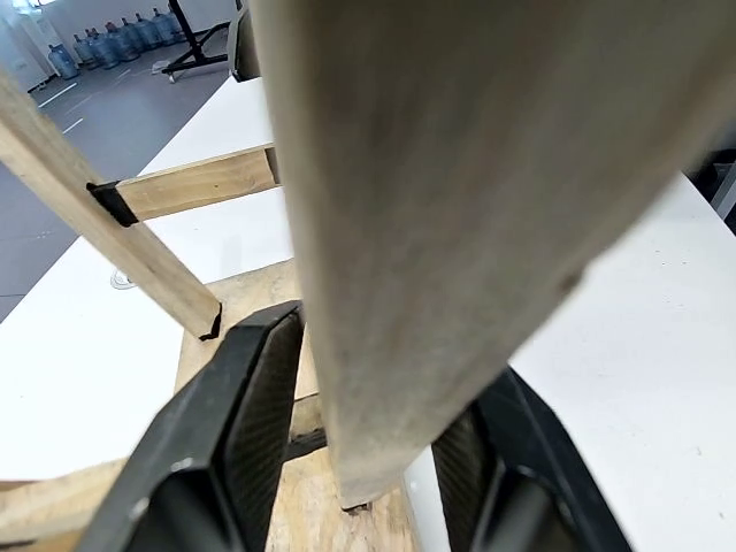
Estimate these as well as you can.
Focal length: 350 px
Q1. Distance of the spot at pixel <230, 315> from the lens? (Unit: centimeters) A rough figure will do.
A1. Approximately 27 centimeters.

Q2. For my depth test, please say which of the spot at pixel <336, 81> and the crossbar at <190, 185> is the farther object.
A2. The crossbar at <190, 185>.

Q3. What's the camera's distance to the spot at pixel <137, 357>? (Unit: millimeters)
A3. Approximately 315 millimeters.

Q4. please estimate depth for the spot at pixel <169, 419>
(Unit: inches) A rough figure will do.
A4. Approximately 2 inches.

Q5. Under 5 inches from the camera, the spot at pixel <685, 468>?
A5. No.

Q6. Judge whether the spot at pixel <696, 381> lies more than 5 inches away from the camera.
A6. Yes.

